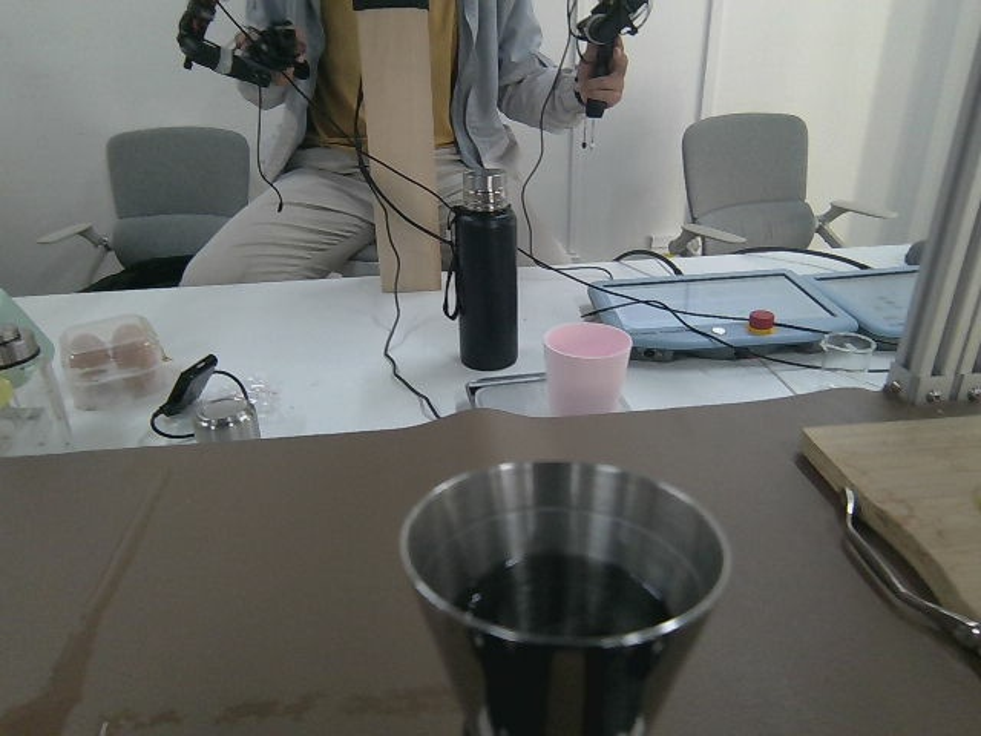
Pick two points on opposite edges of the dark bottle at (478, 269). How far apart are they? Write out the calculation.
Real span ~ 6.6 cm
Edge pixels: (457, 270), (515, 269)
Span in pixels = sqrt((515 - 457)**2 + (270 - 269)**2) = 58 px
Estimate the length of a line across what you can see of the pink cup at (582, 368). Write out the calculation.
Real span ~ 6.7 cm
Edge pixels: (546, 368), (626, 368)
Span in pixels = 626 - 546 = 80 px
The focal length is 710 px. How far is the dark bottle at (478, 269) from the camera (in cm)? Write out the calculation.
Distance from the camera = focal length * real span / span in pixels = 710 * 6.6 / 58 = 80.8 cm
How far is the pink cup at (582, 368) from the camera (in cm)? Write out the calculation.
Distance from the camera = focal length * real span / span in pixels = 710 * 6.7 / 80 = 59.5 cm
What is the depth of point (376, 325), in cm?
98.7
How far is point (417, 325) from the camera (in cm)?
98.3
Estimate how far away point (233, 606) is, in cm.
36.9
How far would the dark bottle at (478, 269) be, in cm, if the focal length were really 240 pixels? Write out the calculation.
Distance from the camera = focal length * real span / span in pixels = 240 * 6.6 / 58 = 27.3 cm
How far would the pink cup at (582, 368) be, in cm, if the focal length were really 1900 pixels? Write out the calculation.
Distance from the camera = focal length * real span / span in pixels = 1900 * 6.7 / 80 = 159.1 cm
